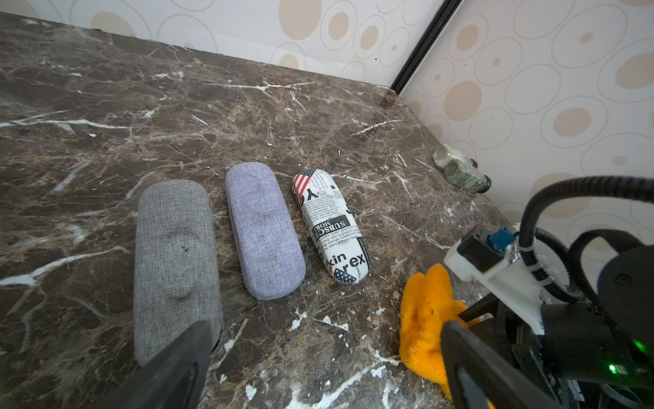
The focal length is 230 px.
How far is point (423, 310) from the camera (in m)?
0.260
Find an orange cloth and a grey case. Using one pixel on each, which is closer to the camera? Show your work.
Orange cloth: at (430, 307), depth ≈ 26.1 cm
Grey case: at (271, 257), depth ≈ 22.7 cm
Compare the depths: 22.7 < 26.1
Answer: grey case
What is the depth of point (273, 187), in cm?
27.4
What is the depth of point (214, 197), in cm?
27.8
